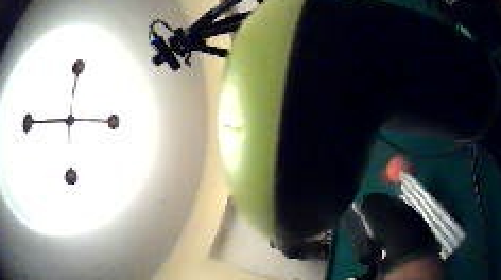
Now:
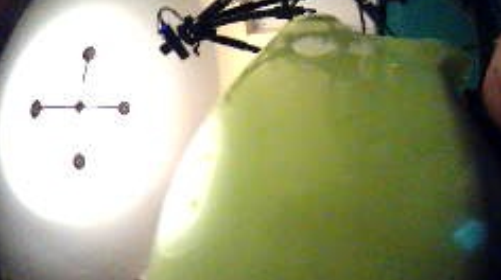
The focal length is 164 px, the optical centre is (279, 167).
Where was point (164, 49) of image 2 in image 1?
[157, 60]
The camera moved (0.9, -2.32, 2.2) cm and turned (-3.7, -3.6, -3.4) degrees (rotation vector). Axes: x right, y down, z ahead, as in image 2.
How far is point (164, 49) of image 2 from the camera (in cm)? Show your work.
Same point in image 1: (157, 60)
Lens distortion: too large to triangulate
Estimated depth ~ 37.2 cm
